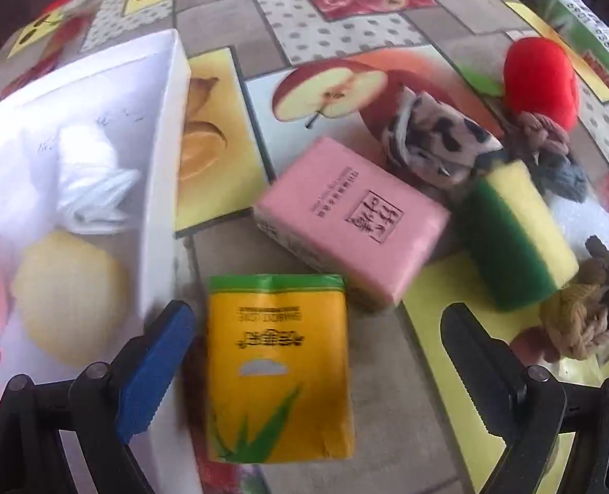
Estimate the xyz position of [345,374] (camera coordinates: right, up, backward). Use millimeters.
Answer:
(14, -46, -109)

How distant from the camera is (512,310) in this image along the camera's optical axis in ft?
0.41

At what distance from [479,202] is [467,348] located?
2.58 inches

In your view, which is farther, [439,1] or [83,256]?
[439,1]

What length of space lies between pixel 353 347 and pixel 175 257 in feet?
0.32

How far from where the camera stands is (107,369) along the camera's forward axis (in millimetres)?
72

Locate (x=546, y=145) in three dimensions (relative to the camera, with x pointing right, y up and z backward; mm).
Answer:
(129, 52, -129)

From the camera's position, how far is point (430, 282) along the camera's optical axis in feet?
0.47

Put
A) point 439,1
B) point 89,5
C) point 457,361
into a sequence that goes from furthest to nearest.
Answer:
point 89,5 → point 439,1 → point 457,361

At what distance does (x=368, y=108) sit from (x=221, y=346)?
0.16 m

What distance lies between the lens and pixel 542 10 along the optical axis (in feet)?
1.14

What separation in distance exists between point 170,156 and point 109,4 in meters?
0.37

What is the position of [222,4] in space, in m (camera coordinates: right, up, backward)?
(-0.088, 0.244, -0.250)

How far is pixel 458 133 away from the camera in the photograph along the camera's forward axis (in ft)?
0.37

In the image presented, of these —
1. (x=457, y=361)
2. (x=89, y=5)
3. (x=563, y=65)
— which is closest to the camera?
(x=457, y=361)

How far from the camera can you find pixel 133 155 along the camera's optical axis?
0.18m

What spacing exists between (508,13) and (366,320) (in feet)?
1.10

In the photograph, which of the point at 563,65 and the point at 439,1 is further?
the point at 439,1

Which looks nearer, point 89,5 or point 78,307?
point 78,307

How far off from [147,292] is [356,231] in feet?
0.28

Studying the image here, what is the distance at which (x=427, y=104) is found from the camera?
11.9cm

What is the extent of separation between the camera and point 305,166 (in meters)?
0.14

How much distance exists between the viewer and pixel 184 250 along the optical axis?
156 mm
